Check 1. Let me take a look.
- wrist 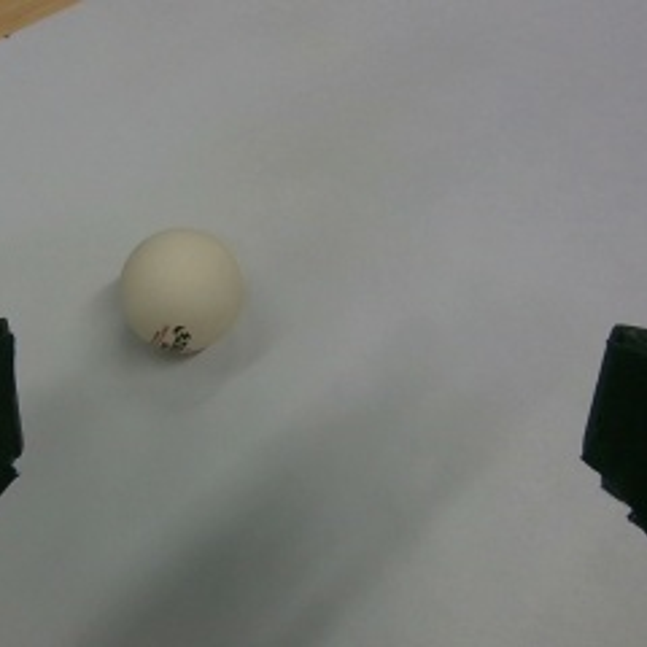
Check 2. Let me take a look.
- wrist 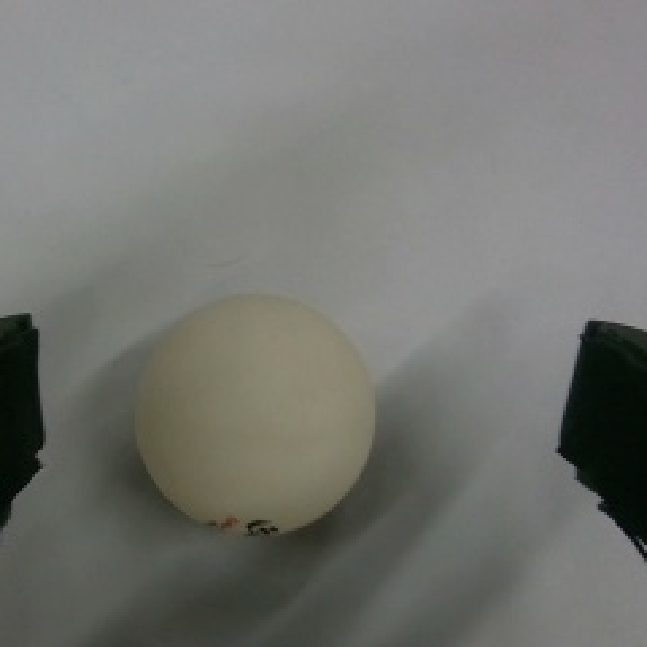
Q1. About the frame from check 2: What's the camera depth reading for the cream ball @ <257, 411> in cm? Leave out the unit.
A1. 8.4

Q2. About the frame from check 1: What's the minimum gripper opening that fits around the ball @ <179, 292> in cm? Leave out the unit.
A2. 4.0

